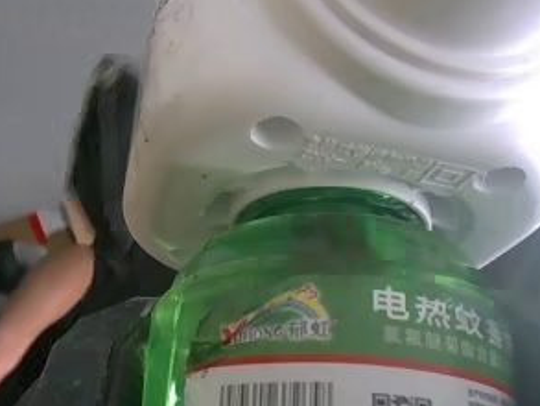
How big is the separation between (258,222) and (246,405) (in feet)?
0.064

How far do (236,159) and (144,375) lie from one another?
2.8 centimetres

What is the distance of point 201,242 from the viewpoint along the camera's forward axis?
0.348 ft

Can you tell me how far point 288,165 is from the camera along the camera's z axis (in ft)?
0.273

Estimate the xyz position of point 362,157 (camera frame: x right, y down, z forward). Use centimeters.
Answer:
(1.0, -0.5, 8.0)

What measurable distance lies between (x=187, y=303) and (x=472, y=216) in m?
0.040

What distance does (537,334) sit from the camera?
0.075 metres

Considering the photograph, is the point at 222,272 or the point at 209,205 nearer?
the point at 222,272

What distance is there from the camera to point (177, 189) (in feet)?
0.313

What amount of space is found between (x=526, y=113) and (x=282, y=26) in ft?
0.092

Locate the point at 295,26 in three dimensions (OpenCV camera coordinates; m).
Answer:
(0.002, -0.018, 0.078)

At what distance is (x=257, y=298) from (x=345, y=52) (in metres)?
0.026

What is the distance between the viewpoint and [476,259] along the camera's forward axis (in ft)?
0.337

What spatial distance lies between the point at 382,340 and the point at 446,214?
3.0cm

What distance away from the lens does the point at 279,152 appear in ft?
0.271

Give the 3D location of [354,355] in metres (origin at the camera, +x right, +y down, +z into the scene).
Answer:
(0.008, 0.014, 0.067)

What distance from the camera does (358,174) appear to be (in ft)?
0.270

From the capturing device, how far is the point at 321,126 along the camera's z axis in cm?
7.7

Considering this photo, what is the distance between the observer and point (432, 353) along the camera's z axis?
2.71 inches
